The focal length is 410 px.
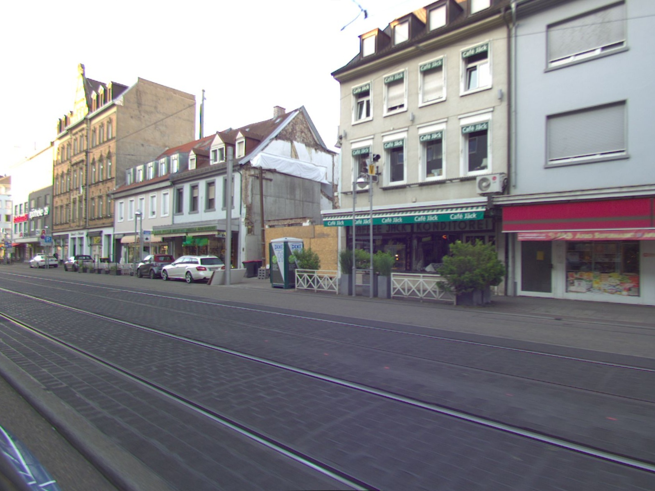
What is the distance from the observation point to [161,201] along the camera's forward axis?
34685 millimetres

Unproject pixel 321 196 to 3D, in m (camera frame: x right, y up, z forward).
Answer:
(-0.50, 3.74, 32.11)

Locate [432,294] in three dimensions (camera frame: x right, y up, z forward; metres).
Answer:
(4.12, -1.86, 15.91)

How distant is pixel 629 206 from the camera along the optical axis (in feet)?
37.7

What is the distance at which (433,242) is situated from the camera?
91.0 feet

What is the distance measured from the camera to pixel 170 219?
33563mm

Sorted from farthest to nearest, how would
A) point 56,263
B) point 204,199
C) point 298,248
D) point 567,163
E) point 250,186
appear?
1. point 56,263
2. point 204,199
3. point 250,186
4. point 298,248
5. point 567,163

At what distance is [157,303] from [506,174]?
42.4 ft

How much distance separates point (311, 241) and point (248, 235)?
19.8 feet

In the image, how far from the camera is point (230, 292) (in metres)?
17.6

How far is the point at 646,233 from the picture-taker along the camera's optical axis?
11268mm

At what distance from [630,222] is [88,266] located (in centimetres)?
3843

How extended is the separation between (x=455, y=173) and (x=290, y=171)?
49.1ft

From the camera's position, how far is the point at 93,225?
45313 millimetres

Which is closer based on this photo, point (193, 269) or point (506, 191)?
point (506, 191)

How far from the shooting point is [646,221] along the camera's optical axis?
443 inches

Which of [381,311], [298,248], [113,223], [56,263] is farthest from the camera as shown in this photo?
[56,263]

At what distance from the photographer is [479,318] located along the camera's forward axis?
33.0 feet

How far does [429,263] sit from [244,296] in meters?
8.37

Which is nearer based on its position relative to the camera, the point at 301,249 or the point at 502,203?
the point at 502,203

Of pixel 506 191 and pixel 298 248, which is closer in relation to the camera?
pixel 506 191

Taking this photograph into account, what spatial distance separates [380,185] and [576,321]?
11.1 m

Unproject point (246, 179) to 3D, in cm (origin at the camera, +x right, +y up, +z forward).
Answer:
(-532, 423, 2691)
